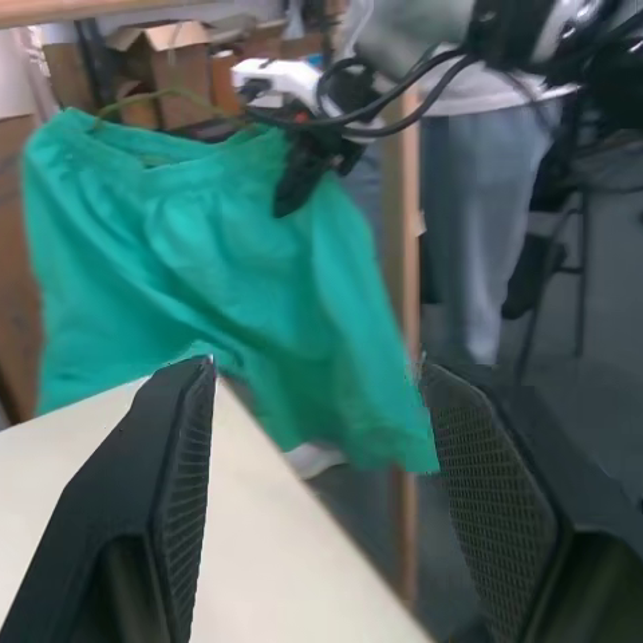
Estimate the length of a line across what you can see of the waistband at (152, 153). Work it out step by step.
Actual span ~ 24.4 cm
Opposite edges: (31, 141), (283, 166)
Span in pixels = sqrt((283 - 31)**2 + (166 - 141)**2) = 253 px
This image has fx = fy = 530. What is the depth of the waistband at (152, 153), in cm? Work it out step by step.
Depth = focal length * actual span / span in pixels = 530 * 24.4 / 253 = 51.1 cm
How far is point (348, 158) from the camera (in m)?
0.44
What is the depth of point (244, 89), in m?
0.42
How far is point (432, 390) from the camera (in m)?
0.10
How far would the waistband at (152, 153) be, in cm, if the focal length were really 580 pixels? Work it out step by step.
Depth = focal length * actual span / span in pixels = 580 * 24.4 / 253 = 55.9 cm
